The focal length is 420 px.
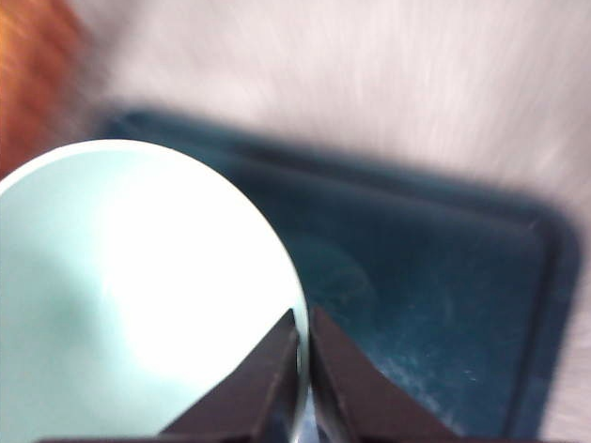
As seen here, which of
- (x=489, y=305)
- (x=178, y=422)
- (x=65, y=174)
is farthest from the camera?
(x=489, y=305)

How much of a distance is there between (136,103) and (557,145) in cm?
23.0

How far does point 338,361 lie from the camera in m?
0.09

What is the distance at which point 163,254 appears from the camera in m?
0.17

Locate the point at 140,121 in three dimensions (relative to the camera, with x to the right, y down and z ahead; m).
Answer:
(-0.092, -0.059, 0.253)

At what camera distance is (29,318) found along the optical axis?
0.16 meters

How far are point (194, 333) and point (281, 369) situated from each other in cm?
9.2

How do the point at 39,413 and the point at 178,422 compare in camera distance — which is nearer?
the point at 178,422

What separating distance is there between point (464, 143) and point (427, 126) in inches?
0.77

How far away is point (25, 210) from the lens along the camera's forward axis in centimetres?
14.4

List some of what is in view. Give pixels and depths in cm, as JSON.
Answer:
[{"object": "bowl", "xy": [136, 297], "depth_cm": 17.4}, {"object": "black tray", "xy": [436, 307], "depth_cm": 19.7}]

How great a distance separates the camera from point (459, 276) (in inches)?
7.71

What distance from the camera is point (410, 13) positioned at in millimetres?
223

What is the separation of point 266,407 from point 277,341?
26 millimetres

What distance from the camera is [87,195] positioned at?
0.15 metres

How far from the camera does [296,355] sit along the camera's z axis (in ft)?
0.34

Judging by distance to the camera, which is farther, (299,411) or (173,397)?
(173,397)

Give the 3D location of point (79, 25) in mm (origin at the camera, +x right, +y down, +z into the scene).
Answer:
(-139, -127, 276)
